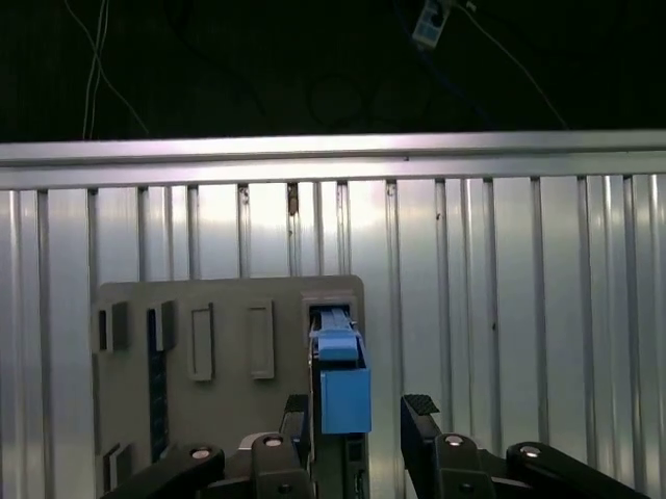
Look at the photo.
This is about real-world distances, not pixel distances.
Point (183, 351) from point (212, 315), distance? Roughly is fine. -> ~4 cm
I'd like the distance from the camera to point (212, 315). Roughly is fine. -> ~32 cm
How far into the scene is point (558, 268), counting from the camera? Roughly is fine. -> ~34 cm
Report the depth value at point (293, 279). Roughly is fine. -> ~32 cm
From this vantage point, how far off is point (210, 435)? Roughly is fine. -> ~32 cm
